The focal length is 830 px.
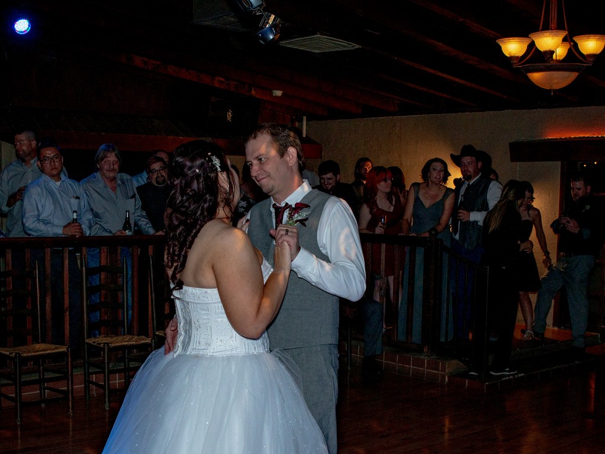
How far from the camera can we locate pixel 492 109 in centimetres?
1116

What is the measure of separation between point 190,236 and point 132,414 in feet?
2.28

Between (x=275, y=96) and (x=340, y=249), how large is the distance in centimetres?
959

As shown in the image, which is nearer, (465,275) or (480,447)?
(480,447)

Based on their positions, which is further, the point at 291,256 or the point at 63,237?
the point at 63,237

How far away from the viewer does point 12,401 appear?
19.1ft

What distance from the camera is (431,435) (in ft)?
17.6

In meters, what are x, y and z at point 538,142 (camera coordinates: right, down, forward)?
(2.92, -1.04, 10.48)

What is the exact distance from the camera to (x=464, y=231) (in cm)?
772

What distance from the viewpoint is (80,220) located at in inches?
267

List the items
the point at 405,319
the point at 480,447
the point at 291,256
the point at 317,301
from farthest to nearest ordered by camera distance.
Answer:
the point at 405,319, the point at 480,447, the point at 317,301, the point at 291,256

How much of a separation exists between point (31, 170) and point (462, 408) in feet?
13.7

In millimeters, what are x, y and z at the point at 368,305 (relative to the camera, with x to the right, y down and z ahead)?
(570, 675, 7138)

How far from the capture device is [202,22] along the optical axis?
7.97 m

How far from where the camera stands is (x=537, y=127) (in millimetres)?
10739

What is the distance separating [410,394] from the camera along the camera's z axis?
649 cm

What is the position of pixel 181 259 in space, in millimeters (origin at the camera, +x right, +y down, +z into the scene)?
(-407, 109, 2772)

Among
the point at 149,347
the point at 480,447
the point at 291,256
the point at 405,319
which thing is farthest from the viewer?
the point at 405,319

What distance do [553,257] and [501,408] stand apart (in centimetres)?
493

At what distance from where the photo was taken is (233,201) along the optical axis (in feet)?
9.34

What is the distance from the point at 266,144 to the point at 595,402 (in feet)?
14.6

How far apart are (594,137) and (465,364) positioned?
4.14 metres

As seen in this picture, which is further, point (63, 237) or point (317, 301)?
point (63, 237)
